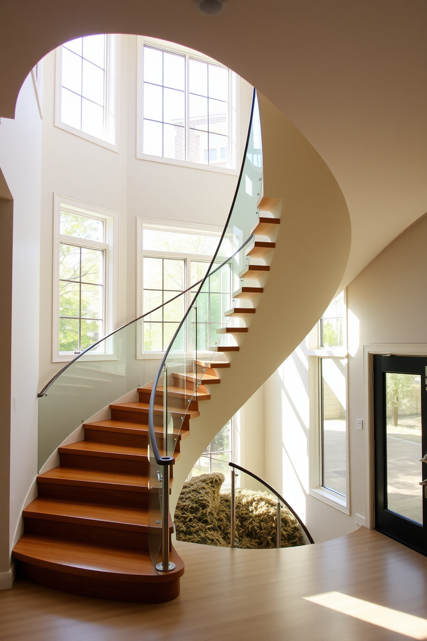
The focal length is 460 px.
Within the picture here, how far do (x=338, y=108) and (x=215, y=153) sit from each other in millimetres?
5510

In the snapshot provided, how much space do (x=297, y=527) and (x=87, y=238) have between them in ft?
16.7

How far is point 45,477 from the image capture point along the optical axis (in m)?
4.59

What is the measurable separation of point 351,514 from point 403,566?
157cm

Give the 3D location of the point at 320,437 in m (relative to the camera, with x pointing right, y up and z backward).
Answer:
(1.61, -1.76, -6.96)

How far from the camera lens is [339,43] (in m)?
2.35

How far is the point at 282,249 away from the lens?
4527 mm

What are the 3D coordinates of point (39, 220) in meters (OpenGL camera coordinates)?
(-1.98, 1.13, -5.24)

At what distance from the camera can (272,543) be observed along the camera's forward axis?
19.8ft

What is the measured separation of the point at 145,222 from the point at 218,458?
171 inches

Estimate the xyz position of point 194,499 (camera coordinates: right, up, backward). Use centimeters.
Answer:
(-27, -256, -657)

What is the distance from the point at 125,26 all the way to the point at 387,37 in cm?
130

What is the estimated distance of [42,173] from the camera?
590 centimetres

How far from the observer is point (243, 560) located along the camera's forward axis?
4.27 m

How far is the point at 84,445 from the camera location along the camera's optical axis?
205 inches

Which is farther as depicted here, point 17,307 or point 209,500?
point 209,500

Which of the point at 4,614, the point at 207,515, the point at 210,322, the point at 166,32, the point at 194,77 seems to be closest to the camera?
the point at 166,32

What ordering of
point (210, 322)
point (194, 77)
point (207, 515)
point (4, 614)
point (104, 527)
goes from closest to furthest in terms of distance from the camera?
point (4, 614), point (104, 527), point (210, 322), point (207, 515), point (194, 77)

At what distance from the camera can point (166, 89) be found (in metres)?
7.82

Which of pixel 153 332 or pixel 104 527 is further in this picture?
pixel 153 332

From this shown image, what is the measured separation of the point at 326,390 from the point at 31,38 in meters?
5.77

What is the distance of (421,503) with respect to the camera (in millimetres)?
4883

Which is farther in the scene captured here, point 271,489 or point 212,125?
point 212,125
